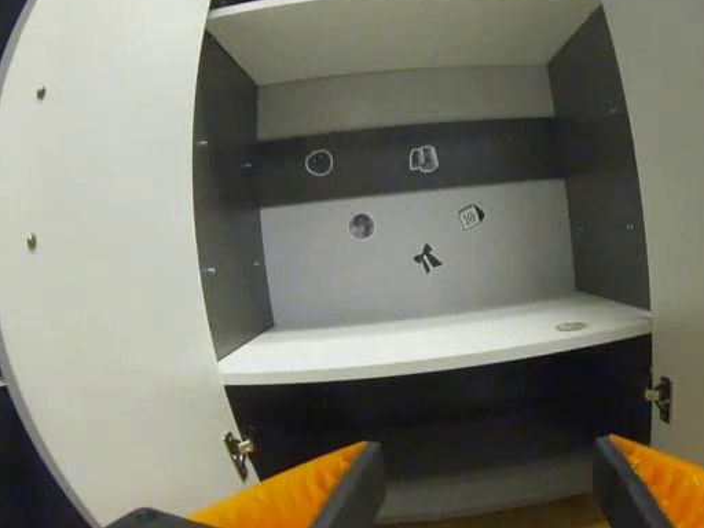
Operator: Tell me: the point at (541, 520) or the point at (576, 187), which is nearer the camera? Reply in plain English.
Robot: the point at (541, 520)
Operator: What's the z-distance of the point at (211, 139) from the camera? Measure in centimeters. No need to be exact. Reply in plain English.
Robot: Roughly 52 cm from the viewpoint.
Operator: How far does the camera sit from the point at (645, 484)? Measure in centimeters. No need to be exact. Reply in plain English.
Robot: About 9 cm.
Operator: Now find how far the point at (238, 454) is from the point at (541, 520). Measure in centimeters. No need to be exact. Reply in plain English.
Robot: Looks like 44 cm.
